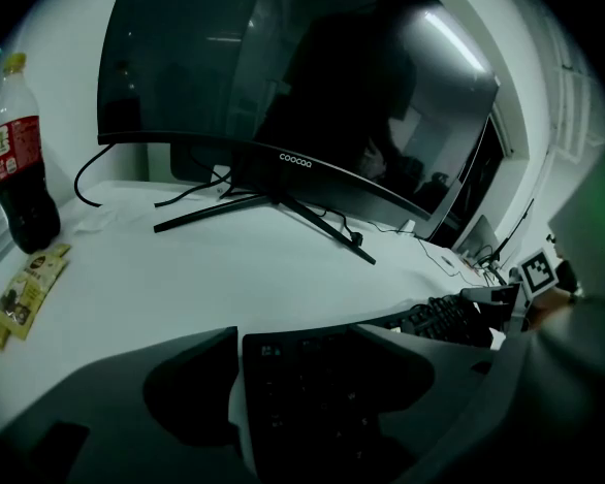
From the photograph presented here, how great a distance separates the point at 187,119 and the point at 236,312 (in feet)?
0.73

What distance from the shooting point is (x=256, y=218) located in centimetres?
25.0

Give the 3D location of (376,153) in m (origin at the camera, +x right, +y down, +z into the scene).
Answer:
(0.104, -0.125, 0.194)

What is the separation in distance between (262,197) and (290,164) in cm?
10.1

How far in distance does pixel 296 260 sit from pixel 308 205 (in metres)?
0.20

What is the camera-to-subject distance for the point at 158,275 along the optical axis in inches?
4.45

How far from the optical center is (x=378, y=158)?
200 mm

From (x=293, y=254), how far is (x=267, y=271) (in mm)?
50

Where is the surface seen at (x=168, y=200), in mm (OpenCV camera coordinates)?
(-219, -71, 204)

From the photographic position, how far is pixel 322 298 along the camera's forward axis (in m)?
0.16

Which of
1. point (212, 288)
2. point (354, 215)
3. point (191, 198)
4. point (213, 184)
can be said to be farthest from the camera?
point (354, 215)

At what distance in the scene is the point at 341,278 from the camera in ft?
0.66

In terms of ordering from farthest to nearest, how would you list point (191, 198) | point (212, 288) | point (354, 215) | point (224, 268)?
point (354, 215) > point (191, 198) > point (224, 268) > point (212, 288)

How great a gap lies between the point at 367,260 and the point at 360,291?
3.11 inches

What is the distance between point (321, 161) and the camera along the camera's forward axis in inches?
7.71

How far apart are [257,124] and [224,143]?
0.05 metres

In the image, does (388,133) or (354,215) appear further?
(354,215)

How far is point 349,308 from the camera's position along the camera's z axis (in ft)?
0.54

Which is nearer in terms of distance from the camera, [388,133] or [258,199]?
[388,133]

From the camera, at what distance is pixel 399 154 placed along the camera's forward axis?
197 millimetres

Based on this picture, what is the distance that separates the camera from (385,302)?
18.9 cm

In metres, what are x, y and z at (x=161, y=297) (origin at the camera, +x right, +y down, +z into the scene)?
(-0.120, 0.047, 0.099)
